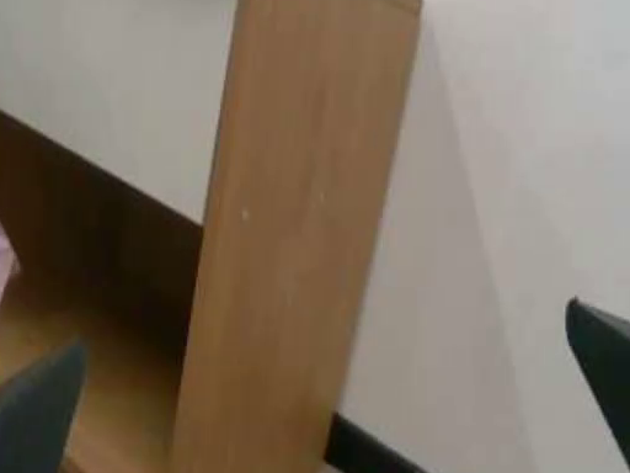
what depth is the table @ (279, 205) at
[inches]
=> 19.7 inches.
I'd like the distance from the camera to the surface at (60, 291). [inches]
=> 30.4 inches.
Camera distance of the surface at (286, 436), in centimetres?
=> 64.4 centimetres.
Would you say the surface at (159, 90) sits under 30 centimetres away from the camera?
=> No.
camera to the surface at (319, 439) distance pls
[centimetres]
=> 74.0 centimetres.
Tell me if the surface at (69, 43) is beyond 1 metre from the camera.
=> No.
